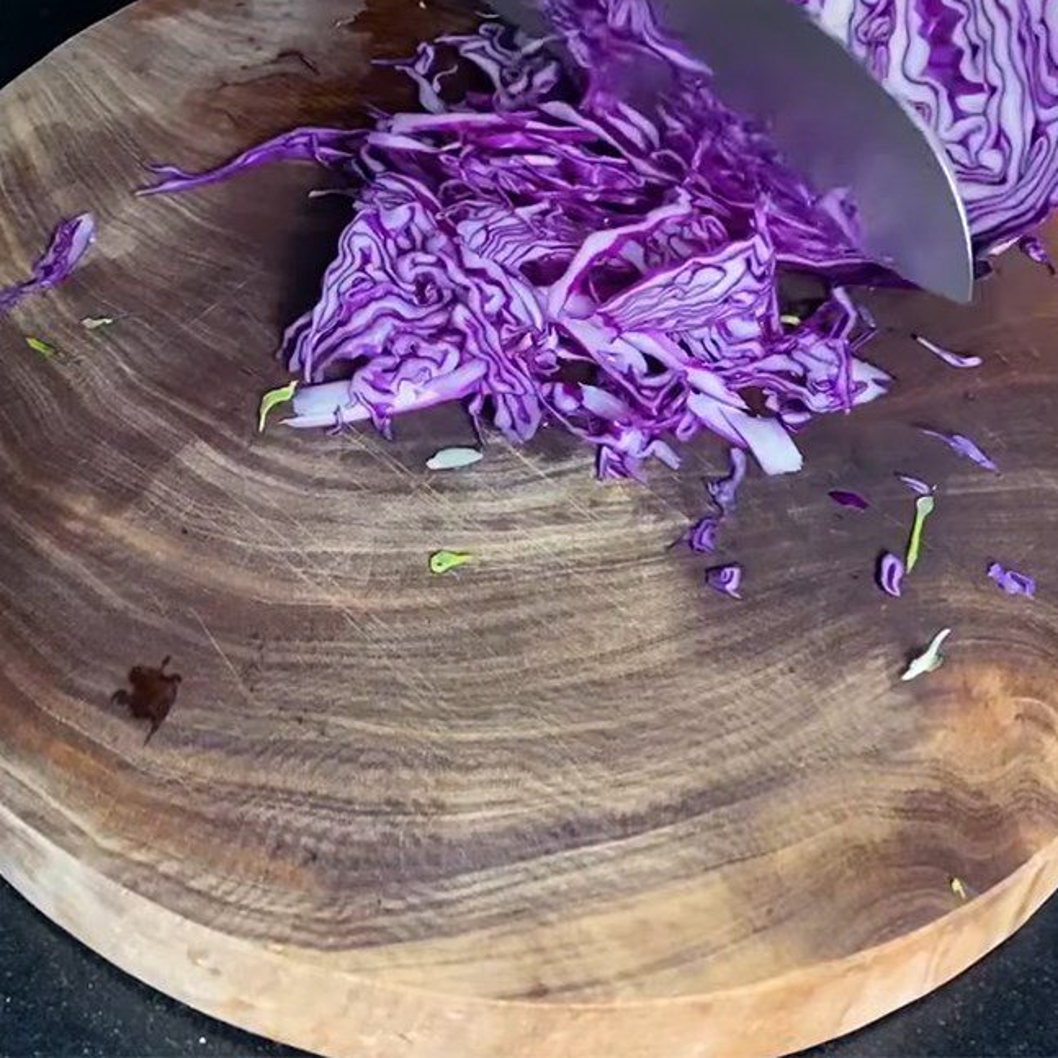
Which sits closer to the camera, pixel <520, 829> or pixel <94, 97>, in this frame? pixel <520, 829>
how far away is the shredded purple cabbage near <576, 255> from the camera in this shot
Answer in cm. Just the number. 74.3
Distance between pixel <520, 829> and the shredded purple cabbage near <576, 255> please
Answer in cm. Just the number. 17.8
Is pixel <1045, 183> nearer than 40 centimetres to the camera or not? no
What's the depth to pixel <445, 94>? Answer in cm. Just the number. 79.8
